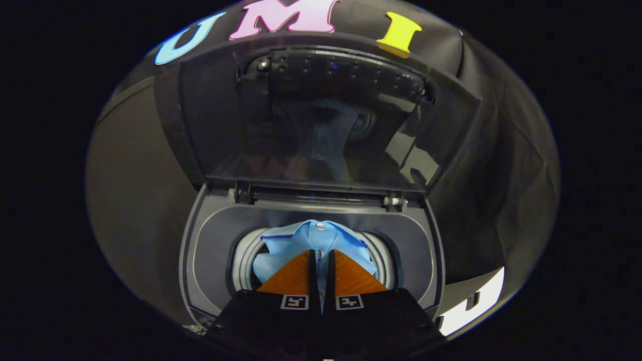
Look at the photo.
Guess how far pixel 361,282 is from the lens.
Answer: 87 mm
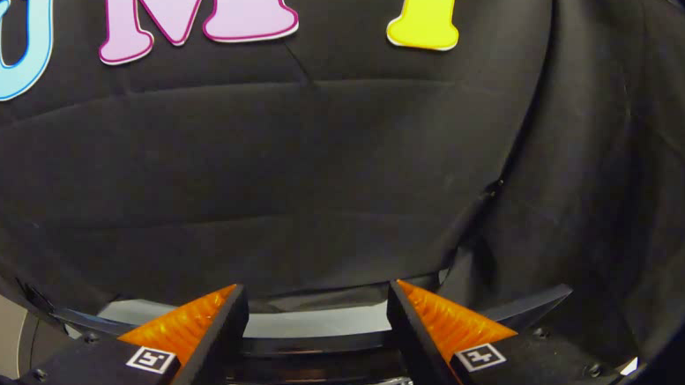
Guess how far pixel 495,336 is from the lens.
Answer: 89 mm
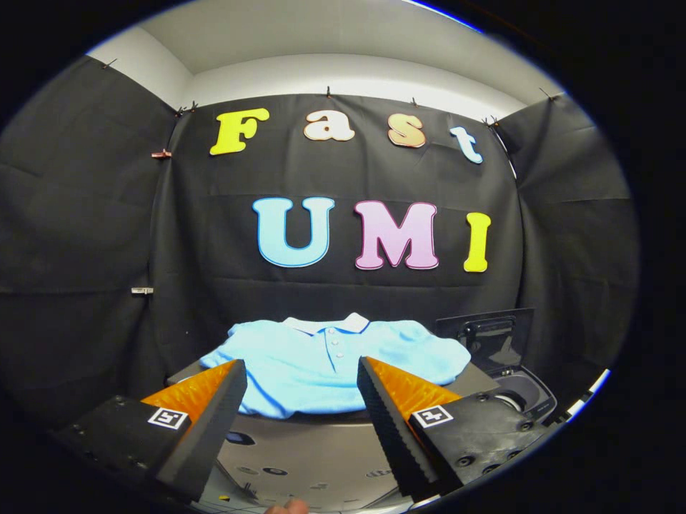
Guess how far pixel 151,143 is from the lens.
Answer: 695 mm
